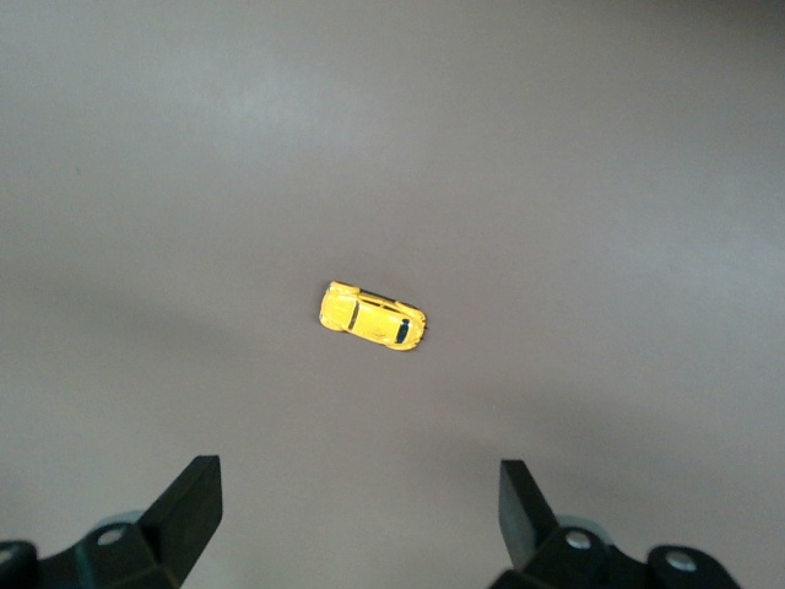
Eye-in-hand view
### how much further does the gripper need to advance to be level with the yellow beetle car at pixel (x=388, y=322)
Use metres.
Looks like 0.302 m.

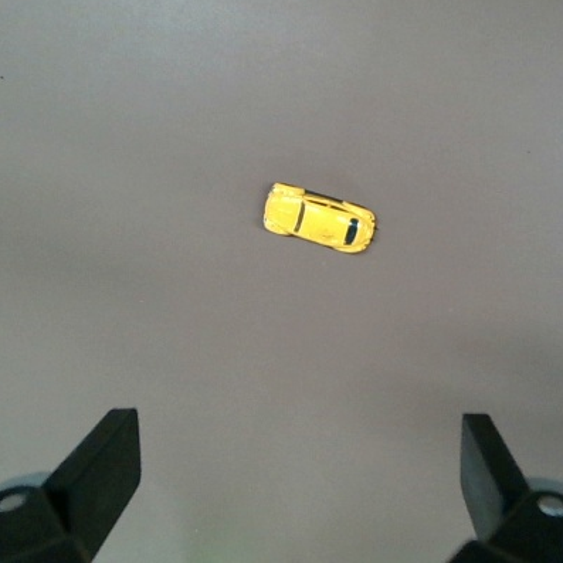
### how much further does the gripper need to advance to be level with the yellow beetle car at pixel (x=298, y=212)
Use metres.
Looks like 0.360 m.

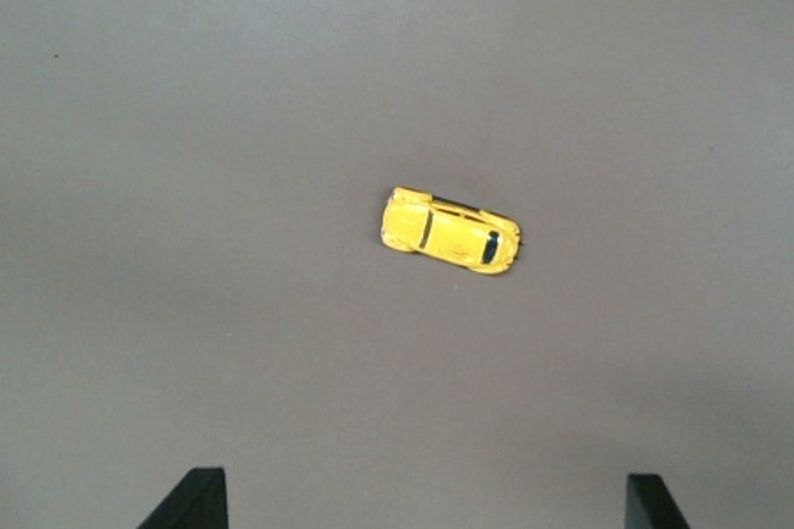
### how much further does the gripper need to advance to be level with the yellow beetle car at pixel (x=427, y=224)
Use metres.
Looks like 0.357 m.

